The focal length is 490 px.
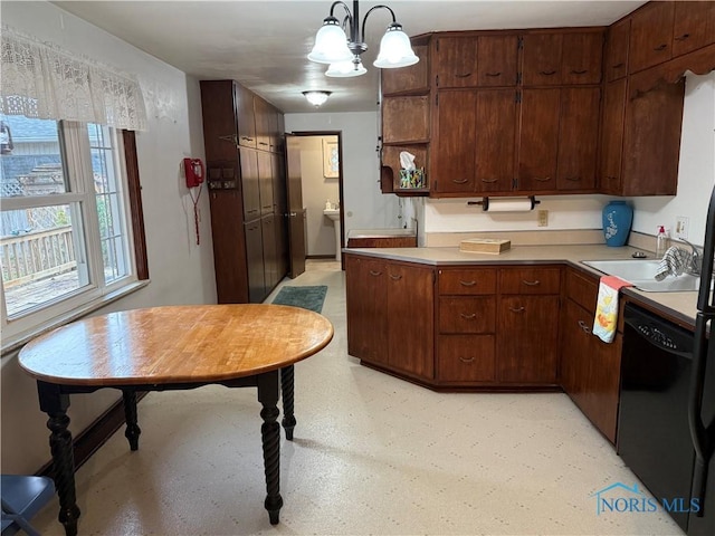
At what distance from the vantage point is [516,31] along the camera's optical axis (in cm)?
315

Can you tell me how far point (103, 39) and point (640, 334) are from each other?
3323 mm

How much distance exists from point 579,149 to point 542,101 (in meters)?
0.41

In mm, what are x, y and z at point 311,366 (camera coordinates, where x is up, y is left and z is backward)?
(-753, 353, -3705)

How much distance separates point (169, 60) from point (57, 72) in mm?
1510

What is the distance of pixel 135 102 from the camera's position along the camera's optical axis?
317 cm

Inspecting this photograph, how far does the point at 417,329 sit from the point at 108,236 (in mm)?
2097

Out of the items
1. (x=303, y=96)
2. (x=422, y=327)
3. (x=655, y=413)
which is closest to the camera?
(x=655, y=413)

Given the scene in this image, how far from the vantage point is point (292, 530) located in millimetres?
1999

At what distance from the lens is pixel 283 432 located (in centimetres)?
276

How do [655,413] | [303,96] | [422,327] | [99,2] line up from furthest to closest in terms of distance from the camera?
1. [303,96]
2. [422,327]
3. [99,2]
4. [655,413]

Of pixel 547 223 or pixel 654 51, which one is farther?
pixel 547 223

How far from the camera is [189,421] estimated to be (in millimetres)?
2924

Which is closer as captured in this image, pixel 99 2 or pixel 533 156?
pixel 99 2

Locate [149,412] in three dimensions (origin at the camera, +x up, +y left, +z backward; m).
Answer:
(-0.91, 1.31, -3.05)

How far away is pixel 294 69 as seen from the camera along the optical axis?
4152 mm

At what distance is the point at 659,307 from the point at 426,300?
4.62 ft

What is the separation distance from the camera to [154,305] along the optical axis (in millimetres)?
3518

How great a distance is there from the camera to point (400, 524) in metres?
2.02

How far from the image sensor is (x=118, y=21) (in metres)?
2.78

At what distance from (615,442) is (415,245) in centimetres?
206

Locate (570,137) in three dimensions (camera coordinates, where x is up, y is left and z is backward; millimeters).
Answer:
(876, -1432, -3275)

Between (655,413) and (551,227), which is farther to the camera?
(551,227)
